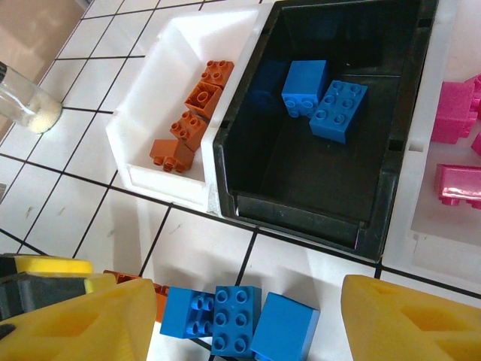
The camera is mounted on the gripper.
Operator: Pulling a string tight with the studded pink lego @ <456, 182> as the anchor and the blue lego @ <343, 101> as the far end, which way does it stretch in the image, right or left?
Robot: left
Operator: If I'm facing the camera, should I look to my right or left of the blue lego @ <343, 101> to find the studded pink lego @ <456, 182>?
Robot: left
